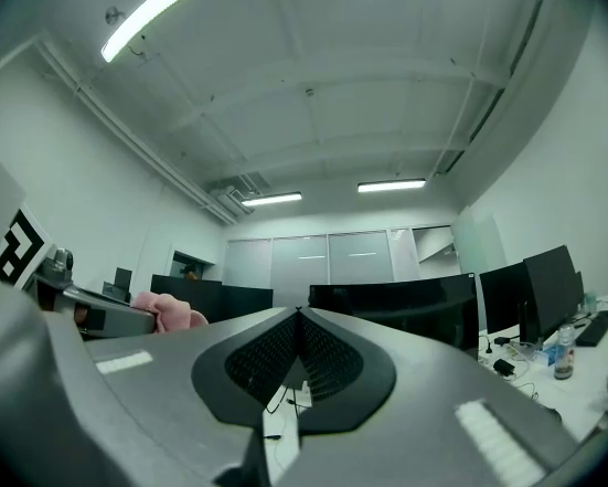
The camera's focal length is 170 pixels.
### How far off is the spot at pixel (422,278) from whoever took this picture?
2.65 m

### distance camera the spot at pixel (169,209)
2.45 m

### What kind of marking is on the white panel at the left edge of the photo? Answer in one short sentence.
It has a blocky black-and-white pattern, like a square marker code.

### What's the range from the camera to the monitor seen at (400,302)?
0.50 m

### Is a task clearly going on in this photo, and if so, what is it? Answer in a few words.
No clear task; gripper appears empty.

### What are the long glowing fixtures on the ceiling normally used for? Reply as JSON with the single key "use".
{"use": "lighting the room"}

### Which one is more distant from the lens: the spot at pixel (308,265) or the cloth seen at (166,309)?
The spot at pixel (308,265)

